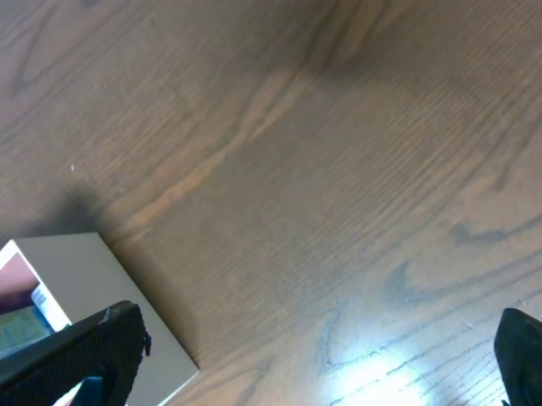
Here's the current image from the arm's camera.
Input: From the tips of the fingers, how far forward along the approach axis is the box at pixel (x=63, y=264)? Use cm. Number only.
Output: 20.4
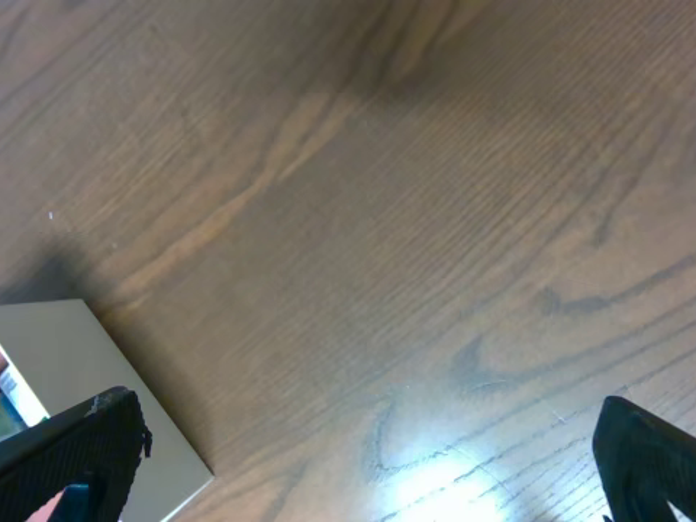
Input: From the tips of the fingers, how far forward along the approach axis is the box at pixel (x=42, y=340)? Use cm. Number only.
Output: 20.7
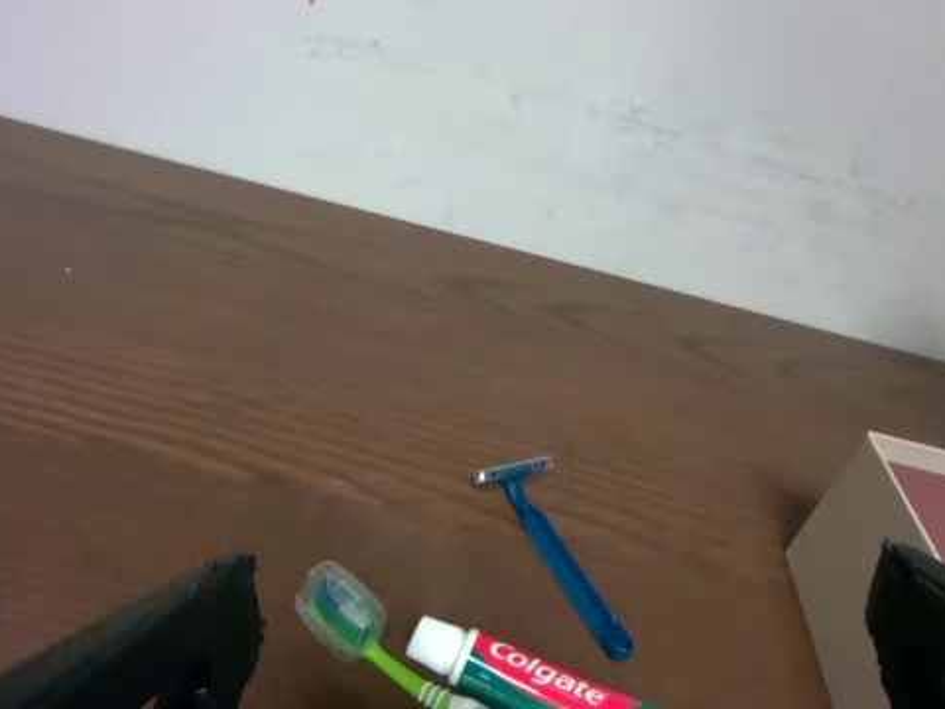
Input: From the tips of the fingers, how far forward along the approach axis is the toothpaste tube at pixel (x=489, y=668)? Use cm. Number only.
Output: 9.4
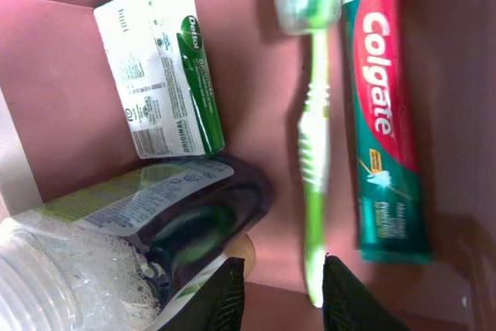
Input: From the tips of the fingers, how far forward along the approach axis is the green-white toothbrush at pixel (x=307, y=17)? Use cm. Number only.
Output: 7.4
